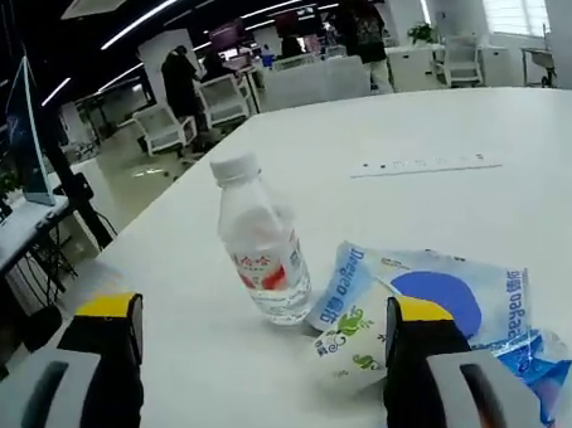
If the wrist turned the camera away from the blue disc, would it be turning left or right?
Left.
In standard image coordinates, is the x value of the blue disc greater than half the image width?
Yes.
